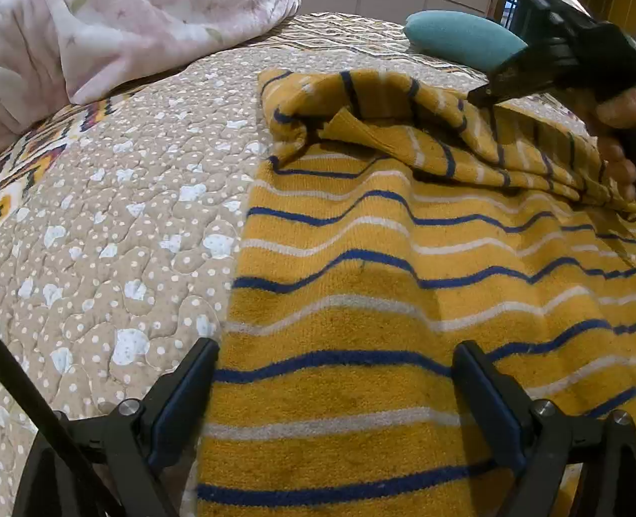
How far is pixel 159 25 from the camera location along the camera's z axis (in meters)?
0.29

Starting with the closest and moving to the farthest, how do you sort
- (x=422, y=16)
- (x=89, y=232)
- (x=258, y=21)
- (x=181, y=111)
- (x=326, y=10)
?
(x=89, y=232) < (x=181, y=111) < (x=258, y=21) < (x=422, y=16) < (x=326, y=10)

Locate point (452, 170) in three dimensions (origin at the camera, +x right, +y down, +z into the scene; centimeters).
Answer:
(8.2, -5.4, 17.0)

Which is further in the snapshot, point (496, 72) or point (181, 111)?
point (181, 111)

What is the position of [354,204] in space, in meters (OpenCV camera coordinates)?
(0.017, -0.025, 0.141)

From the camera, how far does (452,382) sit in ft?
0.32

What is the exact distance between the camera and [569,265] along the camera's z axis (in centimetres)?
12.2

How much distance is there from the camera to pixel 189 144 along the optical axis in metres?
0.20

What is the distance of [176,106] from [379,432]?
0.30 m

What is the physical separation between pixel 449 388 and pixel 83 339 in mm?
144

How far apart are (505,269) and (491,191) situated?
0.231 feet

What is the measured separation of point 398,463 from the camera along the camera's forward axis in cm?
6.5

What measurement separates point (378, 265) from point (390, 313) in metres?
0.02

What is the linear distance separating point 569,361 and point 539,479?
8.0 cm

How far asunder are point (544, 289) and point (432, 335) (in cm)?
7.1

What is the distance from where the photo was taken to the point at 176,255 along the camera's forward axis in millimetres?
134

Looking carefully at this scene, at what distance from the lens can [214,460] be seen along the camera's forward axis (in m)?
0.07

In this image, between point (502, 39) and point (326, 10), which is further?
point (326, 10)

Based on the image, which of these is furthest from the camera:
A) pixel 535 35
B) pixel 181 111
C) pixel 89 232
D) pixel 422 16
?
pixel 535 35

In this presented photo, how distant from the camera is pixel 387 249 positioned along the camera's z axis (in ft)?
0.38

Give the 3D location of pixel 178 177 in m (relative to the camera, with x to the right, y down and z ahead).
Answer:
(-0.087, -0.050, 0.172)

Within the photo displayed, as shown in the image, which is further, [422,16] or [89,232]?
[422,16]

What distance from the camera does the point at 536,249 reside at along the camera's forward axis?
0.14 m
